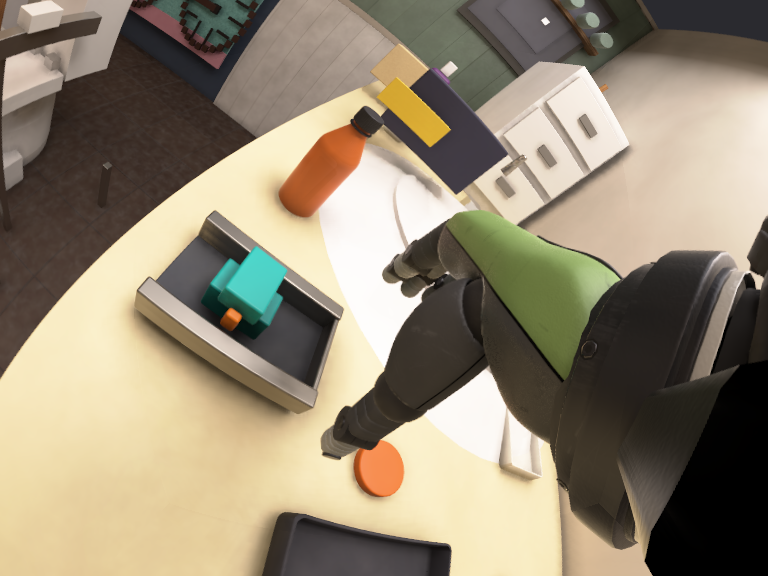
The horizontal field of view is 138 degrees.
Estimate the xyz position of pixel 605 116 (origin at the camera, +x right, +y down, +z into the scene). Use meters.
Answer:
(0.719, -0.557, 0.753)

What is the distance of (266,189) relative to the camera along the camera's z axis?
334 mm

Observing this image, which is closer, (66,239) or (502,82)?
(66,239)

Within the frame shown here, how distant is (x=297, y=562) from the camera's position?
0.503 feet

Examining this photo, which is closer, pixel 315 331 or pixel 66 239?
pixel 315 331

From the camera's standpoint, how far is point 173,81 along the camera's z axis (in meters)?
1.53

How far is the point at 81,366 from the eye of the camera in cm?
12.8

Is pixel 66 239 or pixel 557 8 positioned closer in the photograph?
pixel 66 239

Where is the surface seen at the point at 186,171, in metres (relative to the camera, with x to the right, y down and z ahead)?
(-1.007, -0.594, 1.334)

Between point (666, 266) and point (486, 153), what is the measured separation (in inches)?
23.22

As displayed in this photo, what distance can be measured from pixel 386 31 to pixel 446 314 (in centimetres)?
193.1

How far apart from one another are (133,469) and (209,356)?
0.09 m

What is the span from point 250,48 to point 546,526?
2455 mm

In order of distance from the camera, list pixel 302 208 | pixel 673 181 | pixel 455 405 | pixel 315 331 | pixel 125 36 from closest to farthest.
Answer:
1. pixel 315 331
2. pixel 302 208
3. pixel 455 405
4. pixel 673 181
5. pixel 125 36

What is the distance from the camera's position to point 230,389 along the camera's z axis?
200 mm

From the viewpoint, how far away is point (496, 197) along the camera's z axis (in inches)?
39.58

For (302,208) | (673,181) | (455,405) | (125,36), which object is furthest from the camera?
(125,36)

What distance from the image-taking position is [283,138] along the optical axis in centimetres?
41.4

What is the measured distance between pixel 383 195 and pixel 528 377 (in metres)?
0.46

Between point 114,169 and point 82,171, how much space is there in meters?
0.17

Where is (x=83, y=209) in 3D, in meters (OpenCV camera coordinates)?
(-1.202, -0.314, 0.842)

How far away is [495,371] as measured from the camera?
7.5 centimetres

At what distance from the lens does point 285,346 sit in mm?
239
